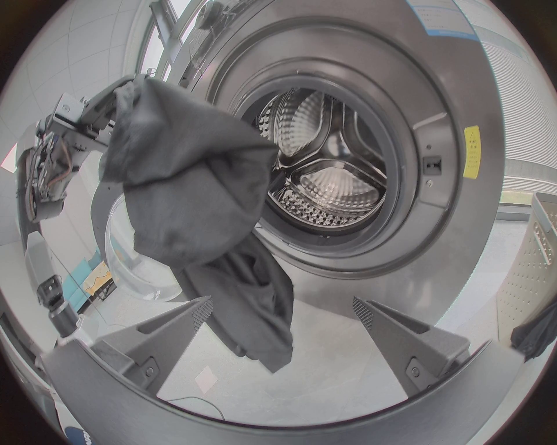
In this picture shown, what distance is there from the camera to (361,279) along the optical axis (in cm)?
27.1

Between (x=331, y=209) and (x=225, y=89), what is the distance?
0.474 meters

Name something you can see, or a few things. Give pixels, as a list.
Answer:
- dark cloth (536, 336)
- garment (186, 191)

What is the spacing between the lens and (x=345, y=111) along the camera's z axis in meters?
0.336

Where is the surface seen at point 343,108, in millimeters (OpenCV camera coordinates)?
(179, -314, 335)

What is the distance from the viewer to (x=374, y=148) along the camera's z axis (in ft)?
1.180

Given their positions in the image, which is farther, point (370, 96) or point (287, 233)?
point (287, 233)

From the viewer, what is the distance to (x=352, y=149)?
390mm

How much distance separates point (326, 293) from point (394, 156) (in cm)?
36.9

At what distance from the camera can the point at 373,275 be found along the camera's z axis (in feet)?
0.813

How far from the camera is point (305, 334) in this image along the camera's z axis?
42.9cm

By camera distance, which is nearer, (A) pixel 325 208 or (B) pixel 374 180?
(B) pixel 374 180

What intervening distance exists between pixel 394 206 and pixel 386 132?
0.305ft

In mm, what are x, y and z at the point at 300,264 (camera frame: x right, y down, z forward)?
(56, 107, 371)

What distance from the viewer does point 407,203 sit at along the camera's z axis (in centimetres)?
15.5

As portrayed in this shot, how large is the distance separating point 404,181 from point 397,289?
0.213m

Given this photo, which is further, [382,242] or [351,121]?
[351,121]

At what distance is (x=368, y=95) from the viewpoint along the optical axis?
0.377 feet
